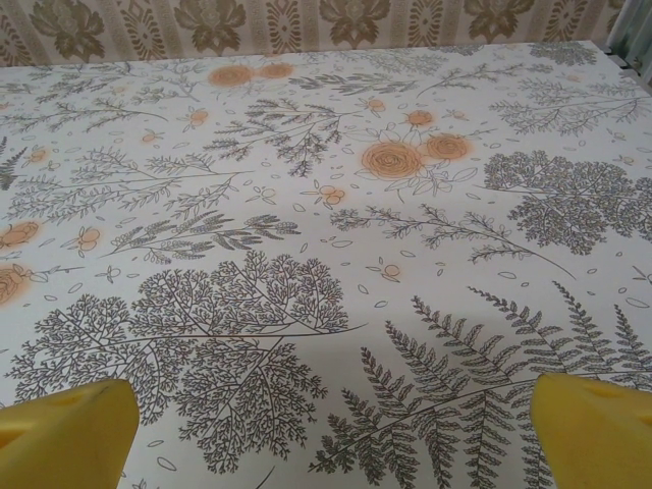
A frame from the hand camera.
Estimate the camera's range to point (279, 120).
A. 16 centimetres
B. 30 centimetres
B.
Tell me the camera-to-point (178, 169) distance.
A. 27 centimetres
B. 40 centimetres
A.
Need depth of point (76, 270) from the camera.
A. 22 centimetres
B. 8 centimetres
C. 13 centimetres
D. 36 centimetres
A.
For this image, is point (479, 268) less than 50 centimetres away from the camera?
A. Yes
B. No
A.
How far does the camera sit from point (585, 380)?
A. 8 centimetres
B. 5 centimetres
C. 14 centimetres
A.
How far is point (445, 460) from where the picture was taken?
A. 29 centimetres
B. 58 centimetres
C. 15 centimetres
C.
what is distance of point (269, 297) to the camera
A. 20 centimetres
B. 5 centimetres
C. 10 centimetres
A.
